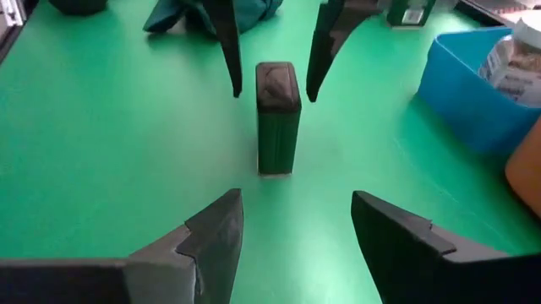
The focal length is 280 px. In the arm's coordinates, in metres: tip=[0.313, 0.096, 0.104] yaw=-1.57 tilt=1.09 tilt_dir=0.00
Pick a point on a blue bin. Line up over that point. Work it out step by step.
Blue bin: at (491, 122)
Going straight down, the gripper lands at: (291, 285)
Error right in the picture ≈ 0.186 m
Error up in the picture ≈ 0.129 m
Picture right, in the arm's axes = (cos(yaw), sin(yaw)) = (cos(-1.57), sin(-1.57)) = (0.001, -1.000)
Picture up, in the arm's axes = (-sin(yaw), cos(yaw)) = (1.000, 0.001)
Move = error right * picture right + error up * picture up = 0.186 * (0.001, -1.000) + 0.129 * (1.000, 0.001) = (0.129, -0.186) m
New position = tip + move = (0.313, 0.096) + (0.129, -0.186) = (0.442, -0.090) m
Length of the move = sqrt(0.129^2 + (-0.186)^2) = 0.226 m
Lined up to begin with (within 0.02 m)? 0.226 >= 0.02, so no
